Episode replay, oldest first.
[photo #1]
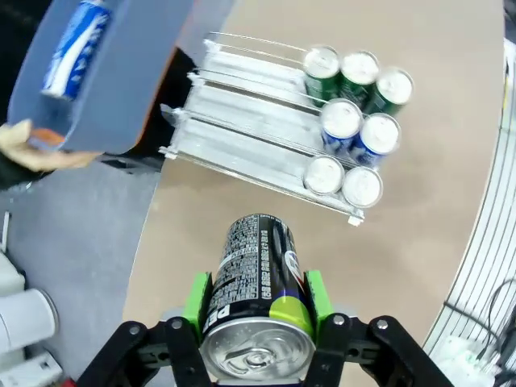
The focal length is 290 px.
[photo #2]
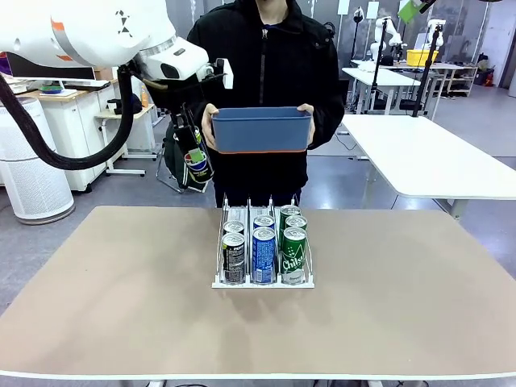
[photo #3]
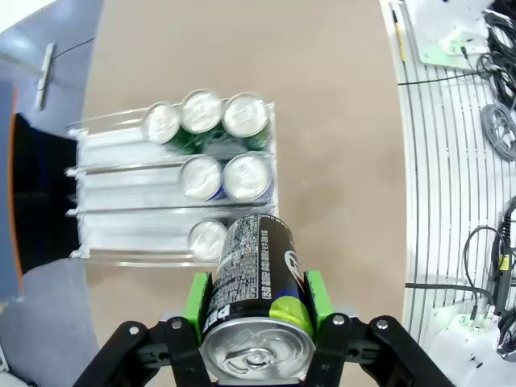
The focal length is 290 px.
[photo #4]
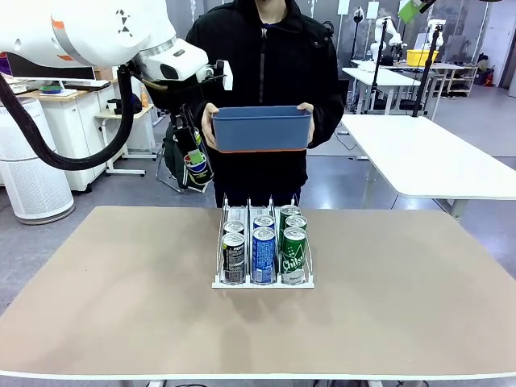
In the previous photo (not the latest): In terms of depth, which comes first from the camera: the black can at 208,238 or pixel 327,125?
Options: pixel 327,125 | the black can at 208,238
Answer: the black can at 208,238
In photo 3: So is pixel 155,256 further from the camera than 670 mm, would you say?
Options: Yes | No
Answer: No
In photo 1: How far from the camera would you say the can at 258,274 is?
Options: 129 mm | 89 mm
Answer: 129 mm
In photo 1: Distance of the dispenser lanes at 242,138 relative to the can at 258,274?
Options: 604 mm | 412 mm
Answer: 412 mm
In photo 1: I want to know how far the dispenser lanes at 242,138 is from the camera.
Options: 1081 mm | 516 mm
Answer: 516 mm
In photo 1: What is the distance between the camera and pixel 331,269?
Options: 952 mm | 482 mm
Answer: 482 mm
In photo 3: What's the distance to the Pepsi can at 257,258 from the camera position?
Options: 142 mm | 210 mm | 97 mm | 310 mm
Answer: 142 mm
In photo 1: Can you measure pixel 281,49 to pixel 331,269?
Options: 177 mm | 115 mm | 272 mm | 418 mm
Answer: 418 mm
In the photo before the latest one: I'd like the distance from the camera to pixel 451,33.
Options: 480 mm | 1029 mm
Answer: 480 mm
